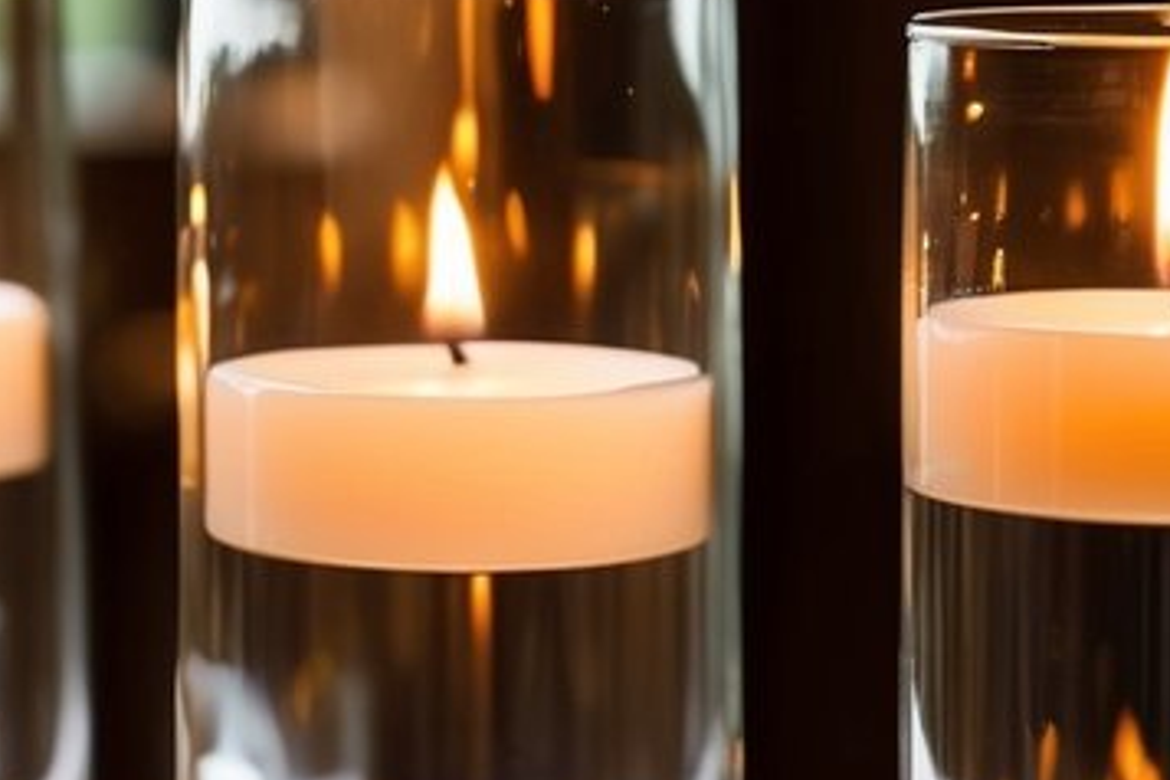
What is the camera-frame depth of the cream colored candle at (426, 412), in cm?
89.8
